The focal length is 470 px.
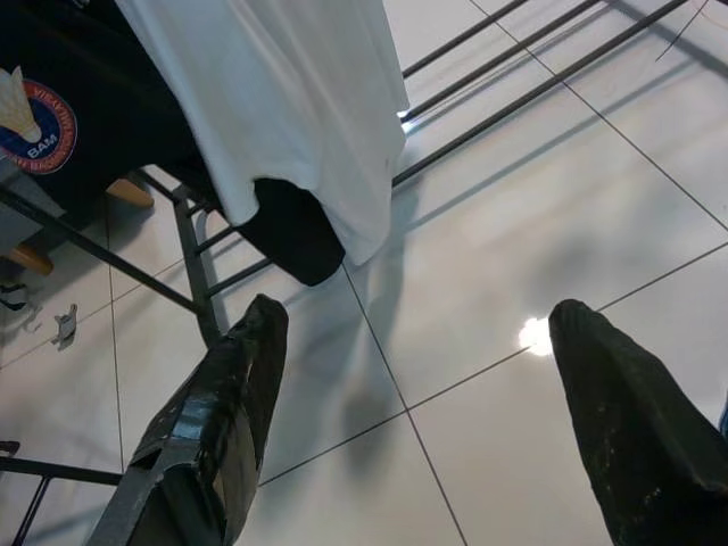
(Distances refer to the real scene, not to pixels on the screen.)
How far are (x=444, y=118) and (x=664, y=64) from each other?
0.397 metres

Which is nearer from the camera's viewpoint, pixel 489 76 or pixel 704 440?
pixel 704 440

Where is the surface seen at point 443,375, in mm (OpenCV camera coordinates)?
(120, 164, 722)

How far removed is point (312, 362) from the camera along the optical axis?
822mm

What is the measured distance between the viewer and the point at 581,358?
0.289 ft

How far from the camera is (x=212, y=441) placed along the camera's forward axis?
0.210ft

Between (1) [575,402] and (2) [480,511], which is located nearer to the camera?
(1) [575,402]

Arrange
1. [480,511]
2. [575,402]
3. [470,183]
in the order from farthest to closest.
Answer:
[470,183] > [480,511] > [575,402]

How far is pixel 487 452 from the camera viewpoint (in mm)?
654

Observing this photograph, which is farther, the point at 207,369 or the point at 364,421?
the point at 364,421

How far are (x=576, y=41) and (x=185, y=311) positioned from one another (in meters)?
0.968

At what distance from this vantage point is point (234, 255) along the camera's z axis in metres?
0.989

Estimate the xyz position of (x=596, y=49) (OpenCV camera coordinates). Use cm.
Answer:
(43.8, -42.3, 86.9)

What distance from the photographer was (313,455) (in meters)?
0.741

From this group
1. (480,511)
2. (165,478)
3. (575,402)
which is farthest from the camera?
(480,511)

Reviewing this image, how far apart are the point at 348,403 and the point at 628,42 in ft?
2.749

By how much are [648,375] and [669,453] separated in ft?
0.047

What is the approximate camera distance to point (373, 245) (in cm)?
73.3

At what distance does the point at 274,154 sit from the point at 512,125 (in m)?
0.578

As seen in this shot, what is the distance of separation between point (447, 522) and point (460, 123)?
710 millimetres

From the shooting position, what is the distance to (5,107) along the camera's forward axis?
15.25 inches

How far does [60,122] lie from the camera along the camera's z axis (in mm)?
408

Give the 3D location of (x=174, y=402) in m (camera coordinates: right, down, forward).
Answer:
(-0.029, 0.020, 0.070)
